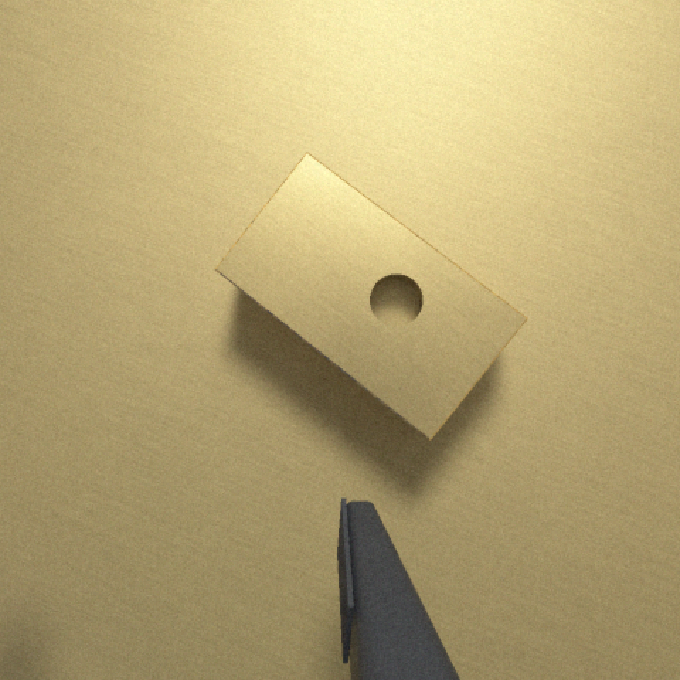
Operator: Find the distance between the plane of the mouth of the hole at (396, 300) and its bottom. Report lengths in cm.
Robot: 1.1
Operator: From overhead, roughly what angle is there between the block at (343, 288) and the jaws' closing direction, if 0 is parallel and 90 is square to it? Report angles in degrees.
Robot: 37
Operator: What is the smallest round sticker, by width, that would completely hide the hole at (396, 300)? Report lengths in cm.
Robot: 1.4
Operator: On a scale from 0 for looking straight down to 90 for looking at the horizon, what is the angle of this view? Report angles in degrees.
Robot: 4
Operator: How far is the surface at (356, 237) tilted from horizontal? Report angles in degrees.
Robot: 0
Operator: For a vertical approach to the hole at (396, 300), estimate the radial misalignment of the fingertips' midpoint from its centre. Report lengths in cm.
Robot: 7.8
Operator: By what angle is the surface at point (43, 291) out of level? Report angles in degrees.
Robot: 0
